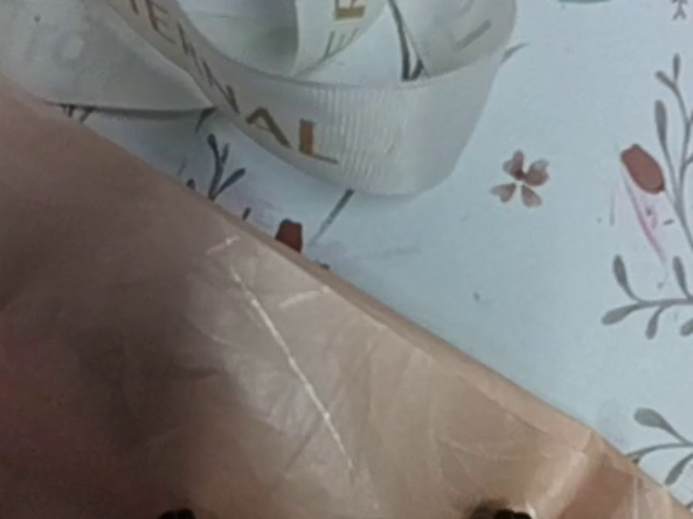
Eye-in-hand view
> Figure out whether the spot at <282, 374> or the spot at <499, 164> is nearer the camera.
the spot at <282, 374>
> How far is it from the spot at <610, 396> over to the spot at <499, 164>? No need to be exact.
around 5 cm
> Guess how far the spot at <610, 396> is from the lens. No need to be exact.
around 10 cm
> how far away is the spot at <433, 148> from the camera in this shot
No need to be exact.
around 10 cm
> Is the spot at <348, 304> in excess of 3.7 cm from the lens?
yes
